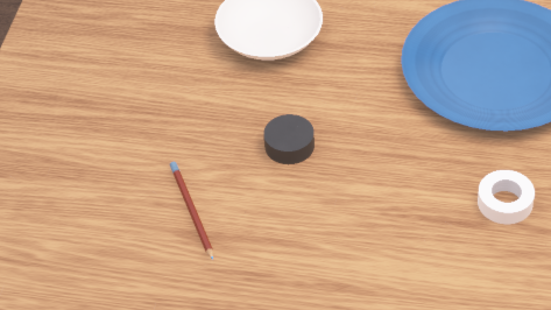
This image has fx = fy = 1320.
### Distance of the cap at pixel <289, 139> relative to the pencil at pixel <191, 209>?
0.13 m

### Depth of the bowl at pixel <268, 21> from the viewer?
1.59 m

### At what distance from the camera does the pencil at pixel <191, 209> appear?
1.40 m

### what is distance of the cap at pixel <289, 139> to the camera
1.44 m

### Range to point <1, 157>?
1.47 m

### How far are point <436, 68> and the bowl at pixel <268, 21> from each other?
0.21 m

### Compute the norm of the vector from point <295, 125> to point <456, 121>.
0.18 m

